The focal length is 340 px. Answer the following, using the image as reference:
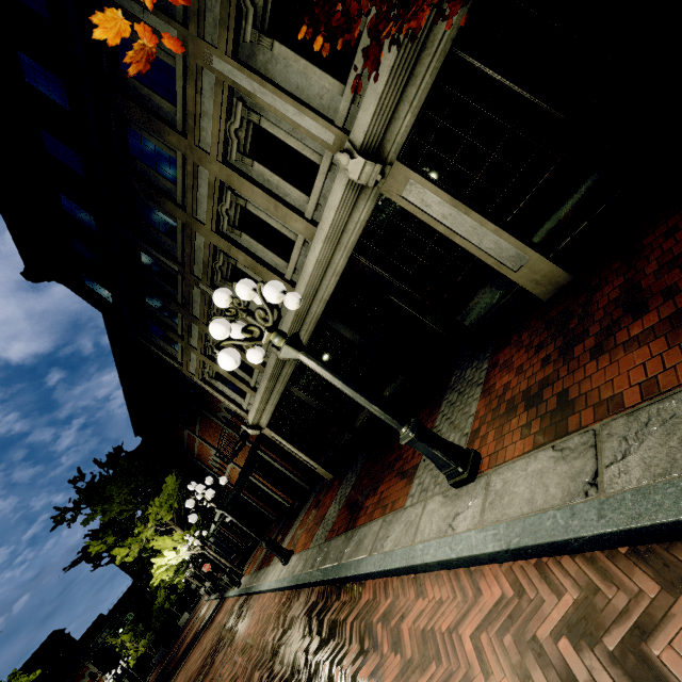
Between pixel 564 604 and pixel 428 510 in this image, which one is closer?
pixel 564 604

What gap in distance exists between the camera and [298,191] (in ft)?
20.1

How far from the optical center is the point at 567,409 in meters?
3.15

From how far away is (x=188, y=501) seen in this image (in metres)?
9.86

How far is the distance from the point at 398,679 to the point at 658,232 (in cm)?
513

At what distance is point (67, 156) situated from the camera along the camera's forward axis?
28.4ft

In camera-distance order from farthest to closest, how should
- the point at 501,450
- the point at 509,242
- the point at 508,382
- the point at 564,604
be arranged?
the point at 509,242, the point at 508,382, the point at 501,450, the point at 564,604

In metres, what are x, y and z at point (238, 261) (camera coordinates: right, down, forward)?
(-2.41, -1.86, 8.01)

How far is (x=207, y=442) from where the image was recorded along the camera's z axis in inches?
776

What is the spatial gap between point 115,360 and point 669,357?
20707mm

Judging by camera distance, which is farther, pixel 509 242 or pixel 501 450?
pixel 509 242

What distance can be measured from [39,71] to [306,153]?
22.2 feet

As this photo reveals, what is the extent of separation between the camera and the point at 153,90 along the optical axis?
6324mm

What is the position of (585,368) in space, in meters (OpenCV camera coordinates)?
(2.36, 0.26, 3.29)

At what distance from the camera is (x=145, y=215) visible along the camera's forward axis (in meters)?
8.63

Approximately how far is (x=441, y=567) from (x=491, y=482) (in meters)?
1.01

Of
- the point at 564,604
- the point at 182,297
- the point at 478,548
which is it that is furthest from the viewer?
the point at 182,297

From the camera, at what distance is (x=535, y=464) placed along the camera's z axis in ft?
9.95

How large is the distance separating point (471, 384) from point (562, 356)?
1.98 m

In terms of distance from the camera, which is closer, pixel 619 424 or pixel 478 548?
pixel 619 424

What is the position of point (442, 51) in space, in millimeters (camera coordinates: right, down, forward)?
(1176, -3344, 3941)

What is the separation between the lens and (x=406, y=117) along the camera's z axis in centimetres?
449

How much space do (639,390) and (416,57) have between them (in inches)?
166
